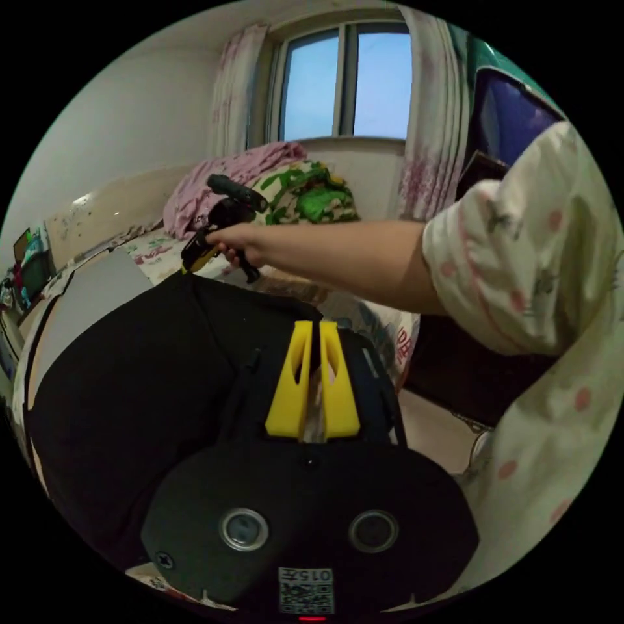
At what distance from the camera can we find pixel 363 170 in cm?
95.9

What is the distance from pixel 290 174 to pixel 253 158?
0.34m

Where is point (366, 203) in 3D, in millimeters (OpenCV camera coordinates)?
(353, -766, 1061)

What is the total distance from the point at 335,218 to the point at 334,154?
0.61 meters

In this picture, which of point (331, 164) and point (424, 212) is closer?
point (424, 212)

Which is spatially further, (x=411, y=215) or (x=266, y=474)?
(x=411, y=215)

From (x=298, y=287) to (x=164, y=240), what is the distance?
0.99m

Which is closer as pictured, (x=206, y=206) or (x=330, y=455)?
(x=330, y=455)

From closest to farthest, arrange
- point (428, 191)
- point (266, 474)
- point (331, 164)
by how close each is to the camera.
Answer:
point (266, 474)
point (428, 191)
point (331, 164)

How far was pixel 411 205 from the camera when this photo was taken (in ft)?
2.64

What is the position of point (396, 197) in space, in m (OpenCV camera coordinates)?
(0.523, -0.758, 0.933)

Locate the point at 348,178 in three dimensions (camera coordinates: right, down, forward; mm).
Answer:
(242, -964, 1036)

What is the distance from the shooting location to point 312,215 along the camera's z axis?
820 millimetres

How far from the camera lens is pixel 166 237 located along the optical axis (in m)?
0.84

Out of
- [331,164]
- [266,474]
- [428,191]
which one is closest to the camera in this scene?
[266,474]

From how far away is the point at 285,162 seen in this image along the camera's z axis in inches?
31.98

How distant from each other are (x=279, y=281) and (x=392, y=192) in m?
1.04

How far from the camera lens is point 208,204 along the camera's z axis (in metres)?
0.72

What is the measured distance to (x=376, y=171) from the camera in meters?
0.92

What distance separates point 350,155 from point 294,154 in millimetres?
413

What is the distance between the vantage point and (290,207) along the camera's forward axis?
30.56 inches

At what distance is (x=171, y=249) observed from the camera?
651 millimetres

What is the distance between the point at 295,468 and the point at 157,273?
70.6 centimetres
